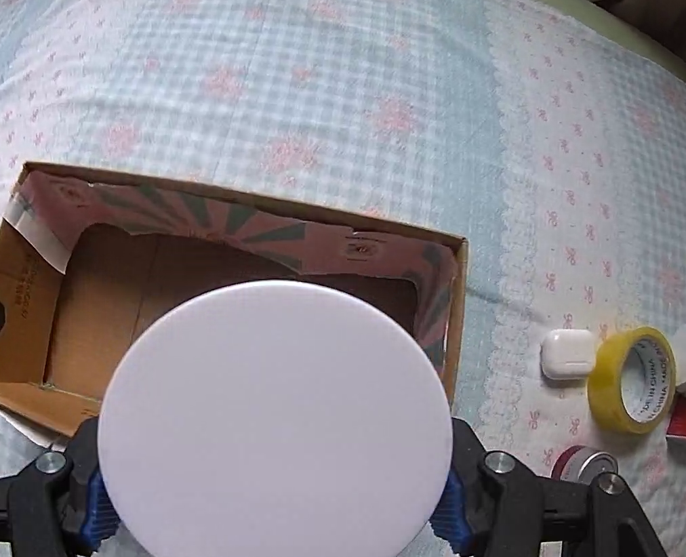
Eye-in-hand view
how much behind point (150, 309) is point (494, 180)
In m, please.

0.06 m

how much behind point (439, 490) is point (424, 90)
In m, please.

0.31 m

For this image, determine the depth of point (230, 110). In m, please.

0.36 m

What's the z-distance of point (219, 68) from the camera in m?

0.37 m

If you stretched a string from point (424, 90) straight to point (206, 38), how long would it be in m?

0.24 m

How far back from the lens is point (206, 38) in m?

0.38 m

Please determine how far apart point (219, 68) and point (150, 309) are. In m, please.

0.25 m

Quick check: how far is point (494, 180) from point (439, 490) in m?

0.34 m

